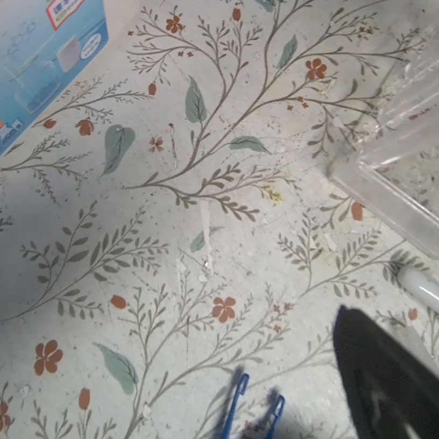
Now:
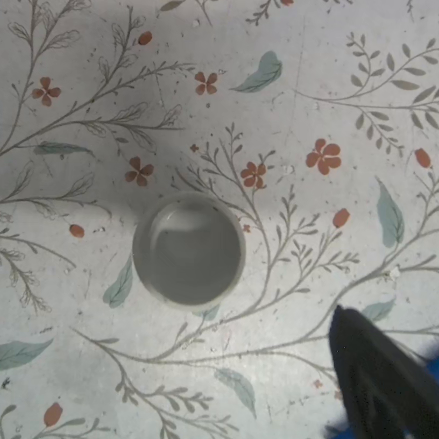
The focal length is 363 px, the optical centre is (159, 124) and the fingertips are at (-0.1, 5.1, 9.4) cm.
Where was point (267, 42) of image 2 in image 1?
out of view
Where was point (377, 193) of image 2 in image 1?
[100, 355]
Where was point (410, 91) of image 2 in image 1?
[84, 258]
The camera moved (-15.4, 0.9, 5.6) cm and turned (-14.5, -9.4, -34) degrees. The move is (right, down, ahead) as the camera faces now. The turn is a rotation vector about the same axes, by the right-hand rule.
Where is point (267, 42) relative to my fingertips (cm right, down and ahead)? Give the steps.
Match in image 1: out of view, so can't triangulate
Estimated depth ≈ 18.6 cm
Right of the camera ≈ 5.5 cm
Down from the camera ≈ -3.9 cm
Offset = (right, down, depth) - fingertips = (5.5, -3.9, 18.6) - (-0.1, 5.1, 9.4) = (5.6, -9.0, 9.2) cm
Would the fingertips close on that exact spot? no
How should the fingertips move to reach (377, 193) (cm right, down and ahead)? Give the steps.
Match in image 1: (100, 355)
Lens distortion: small
Corrected for the turn = (100, 355) rotated by (14.5, 9.4, 34) degrees = (81, 196)
Parallax in x = 81 - 377 = -296 px
Pixels from centre = 81 - 159 = -78 px
Depth = (focal length × move right - pixels from centre × move ahead) / parallax = (363 × (-15.4) - (-78) × 5.6) / (-296) = (-5590.2 - (-436.8)) / (-296) = -5153.4 / (-296) = 17.4 cm
Right of the camera ≈ 10.4 cm
Down from the camera ≈ 3.1 cm
Offset = (right, down, depth) - fingertips = (10.4, 3.1, 17.4) - (-0.1, 5.1, 9.4) = (10.5, -2.0, 8.0) cm
Would the fingertips close on that exact spot? no
